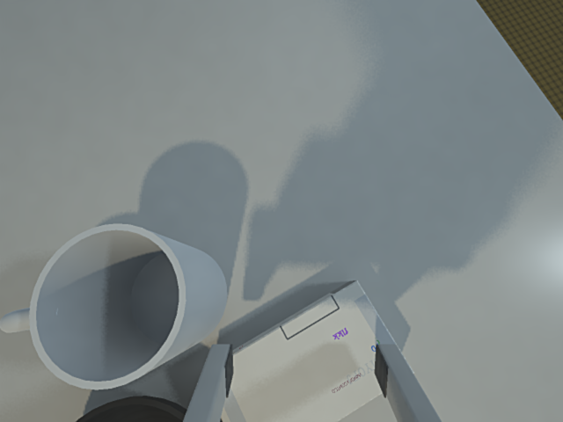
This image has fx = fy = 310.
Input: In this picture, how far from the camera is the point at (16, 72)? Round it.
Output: 26 cm
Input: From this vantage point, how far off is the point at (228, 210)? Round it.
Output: 23 cm
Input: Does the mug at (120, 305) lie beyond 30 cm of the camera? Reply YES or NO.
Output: NO
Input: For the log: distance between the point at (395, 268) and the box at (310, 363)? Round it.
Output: 9 cm
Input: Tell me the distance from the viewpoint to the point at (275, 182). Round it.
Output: 23 cm
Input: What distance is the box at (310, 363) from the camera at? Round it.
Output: 17 cm
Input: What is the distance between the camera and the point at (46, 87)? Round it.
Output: 26 cm
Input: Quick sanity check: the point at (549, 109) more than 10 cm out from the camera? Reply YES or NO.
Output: YES
